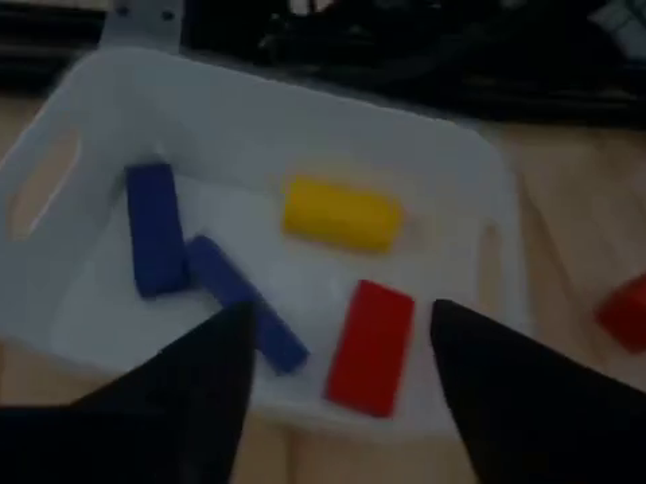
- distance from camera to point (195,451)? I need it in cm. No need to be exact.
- 6 cm
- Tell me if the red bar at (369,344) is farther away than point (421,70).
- No
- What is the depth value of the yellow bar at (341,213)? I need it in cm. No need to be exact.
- 23 cm
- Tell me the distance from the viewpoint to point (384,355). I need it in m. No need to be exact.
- 0.21 m
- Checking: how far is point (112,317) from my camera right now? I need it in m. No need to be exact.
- 0.21 m
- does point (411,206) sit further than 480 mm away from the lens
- No
